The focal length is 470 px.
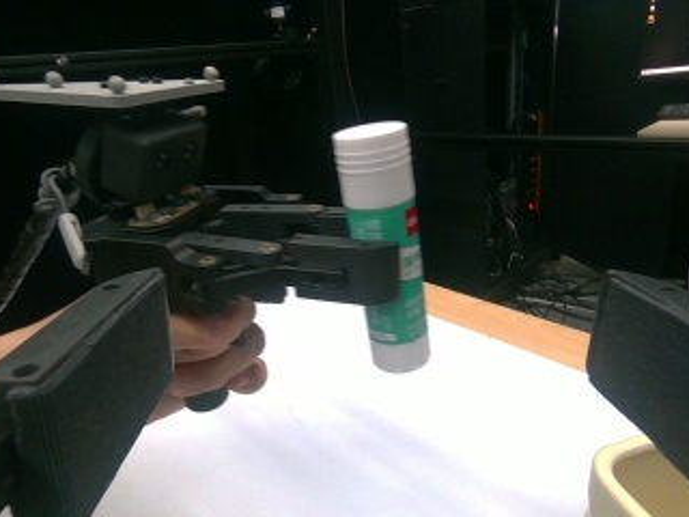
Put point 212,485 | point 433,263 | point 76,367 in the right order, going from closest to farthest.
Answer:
point 76,367 < point 212,485 < point 433,263

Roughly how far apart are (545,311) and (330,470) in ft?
5.535

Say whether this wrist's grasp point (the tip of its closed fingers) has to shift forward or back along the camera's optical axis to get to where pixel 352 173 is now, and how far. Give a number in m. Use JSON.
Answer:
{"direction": "forward", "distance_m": 0.051}

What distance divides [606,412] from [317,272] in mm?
321

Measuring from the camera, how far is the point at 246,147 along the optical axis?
54.79 inches

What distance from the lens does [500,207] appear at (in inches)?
76.66

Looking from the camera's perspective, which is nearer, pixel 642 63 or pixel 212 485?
pixel 212 485

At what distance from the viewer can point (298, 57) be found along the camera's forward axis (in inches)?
56.53

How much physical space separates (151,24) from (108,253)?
1205 millimetres

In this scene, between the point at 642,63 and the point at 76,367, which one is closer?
the point at 76,367

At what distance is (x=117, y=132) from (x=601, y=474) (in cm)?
23.6

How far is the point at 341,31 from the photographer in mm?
1478

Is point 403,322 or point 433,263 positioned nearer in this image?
point 403,322

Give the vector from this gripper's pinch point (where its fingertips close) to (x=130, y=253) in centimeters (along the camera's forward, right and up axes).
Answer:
(6.3, -8.7, 0.9)

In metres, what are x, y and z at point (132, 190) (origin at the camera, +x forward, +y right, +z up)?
(0.182, -0.084, 0.027)

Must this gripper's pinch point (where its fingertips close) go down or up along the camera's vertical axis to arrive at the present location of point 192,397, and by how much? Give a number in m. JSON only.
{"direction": "down", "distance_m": 0.066}

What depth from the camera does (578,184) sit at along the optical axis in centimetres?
195.9

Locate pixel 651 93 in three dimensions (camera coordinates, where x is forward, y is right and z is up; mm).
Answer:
(1607, 1034, 556)

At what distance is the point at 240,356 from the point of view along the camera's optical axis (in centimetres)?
23.0

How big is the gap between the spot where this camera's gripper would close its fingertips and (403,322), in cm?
7.4

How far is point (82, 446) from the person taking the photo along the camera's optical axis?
65 mm

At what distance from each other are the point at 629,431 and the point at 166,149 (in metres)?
0.373

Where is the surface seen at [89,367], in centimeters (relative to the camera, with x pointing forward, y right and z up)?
(6.7, -3.7, -1.6)

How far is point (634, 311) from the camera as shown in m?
0.077

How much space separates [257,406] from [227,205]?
25.5 cm

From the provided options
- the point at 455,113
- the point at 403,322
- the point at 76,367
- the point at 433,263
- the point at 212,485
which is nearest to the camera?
the point at 76,367

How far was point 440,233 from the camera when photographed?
1.778m
